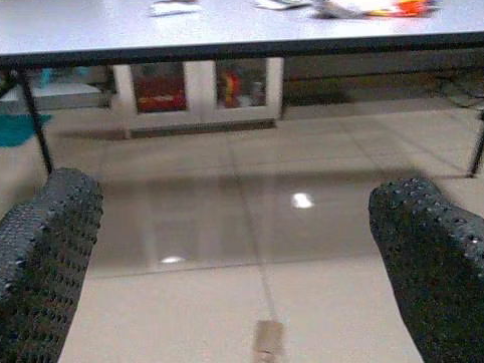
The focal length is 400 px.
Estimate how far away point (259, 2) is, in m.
0.841
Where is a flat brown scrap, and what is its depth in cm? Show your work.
Pixel: (262, 350)
Endpoints: (253, 350), (280, 354)
Size in the image = √((280 − 253)² + (354 − 350)²) = 27 px
True size ≈ 6.3 cm
Distance = focal length × true size ÷ size in the image = 400 × 6.3 ÷ 27 = 93.3 cm
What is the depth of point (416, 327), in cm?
8.4
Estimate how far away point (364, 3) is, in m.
0.712
